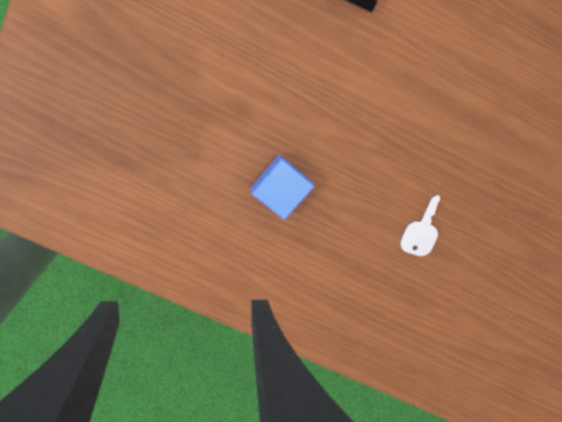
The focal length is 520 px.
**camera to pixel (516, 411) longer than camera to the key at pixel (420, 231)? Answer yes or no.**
yes

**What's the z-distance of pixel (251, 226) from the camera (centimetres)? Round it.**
35 centimetres

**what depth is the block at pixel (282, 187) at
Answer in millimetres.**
327 millimetres

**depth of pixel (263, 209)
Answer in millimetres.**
347 millimetres

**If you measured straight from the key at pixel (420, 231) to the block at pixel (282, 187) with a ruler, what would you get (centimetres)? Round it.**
10 centimetres

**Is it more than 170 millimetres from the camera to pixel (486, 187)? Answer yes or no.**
yes

